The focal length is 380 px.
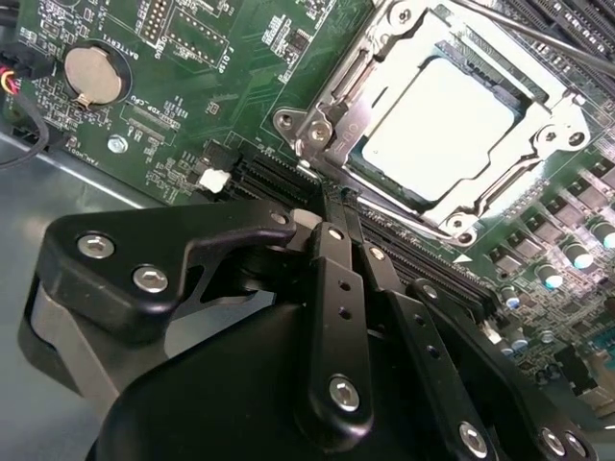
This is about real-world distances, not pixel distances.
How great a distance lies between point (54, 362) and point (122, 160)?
0.337 ft

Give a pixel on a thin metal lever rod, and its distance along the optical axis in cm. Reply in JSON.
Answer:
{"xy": [541, 36], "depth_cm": 12.2}

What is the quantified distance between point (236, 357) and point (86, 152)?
5.15 inches

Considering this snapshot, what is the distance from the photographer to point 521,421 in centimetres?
8.0

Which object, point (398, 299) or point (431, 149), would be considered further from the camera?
point (431, 149)

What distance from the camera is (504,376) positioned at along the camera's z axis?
91 millimetres

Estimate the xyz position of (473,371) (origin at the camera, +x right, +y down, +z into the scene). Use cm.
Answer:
(4.3, 3.7, 9.7)

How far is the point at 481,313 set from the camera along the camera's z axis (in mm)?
183

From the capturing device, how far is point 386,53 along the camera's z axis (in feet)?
0.406

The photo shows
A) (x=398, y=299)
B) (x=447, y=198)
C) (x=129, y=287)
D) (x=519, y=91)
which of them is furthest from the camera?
(x=447, y=198)

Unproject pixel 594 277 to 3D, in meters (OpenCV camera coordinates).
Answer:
(0.136, 0.023, 0.177)

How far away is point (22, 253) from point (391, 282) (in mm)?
175

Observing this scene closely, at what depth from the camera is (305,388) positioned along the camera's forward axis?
0.062 m

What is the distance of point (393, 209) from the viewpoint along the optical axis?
16.1cm

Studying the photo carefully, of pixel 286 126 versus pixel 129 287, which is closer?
pixel 129 287

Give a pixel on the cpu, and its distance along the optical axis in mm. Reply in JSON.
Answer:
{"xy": [437, 125], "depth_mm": 134}

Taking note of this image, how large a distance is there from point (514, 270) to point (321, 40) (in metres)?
0.134

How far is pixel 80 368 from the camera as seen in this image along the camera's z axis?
0.067 m

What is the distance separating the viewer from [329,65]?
0.133 metres

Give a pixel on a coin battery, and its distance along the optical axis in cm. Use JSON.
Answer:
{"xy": [94, 74], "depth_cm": 13.3}
